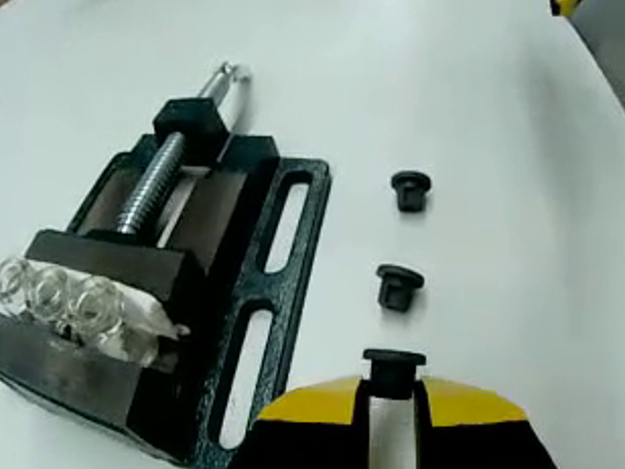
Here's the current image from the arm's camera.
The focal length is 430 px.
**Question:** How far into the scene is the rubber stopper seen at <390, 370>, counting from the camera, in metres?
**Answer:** 0.124 metres

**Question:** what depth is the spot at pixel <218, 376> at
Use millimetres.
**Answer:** 149 millimetres

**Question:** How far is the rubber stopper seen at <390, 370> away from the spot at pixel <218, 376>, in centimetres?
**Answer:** 6.4 centimetres

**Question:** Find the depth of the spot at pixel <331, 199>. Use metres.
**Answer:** 0.209 metres

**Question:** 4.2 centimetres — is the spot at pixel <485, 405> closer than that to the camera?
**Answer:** no

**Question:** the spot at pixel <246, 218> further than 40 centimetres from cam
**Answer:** no

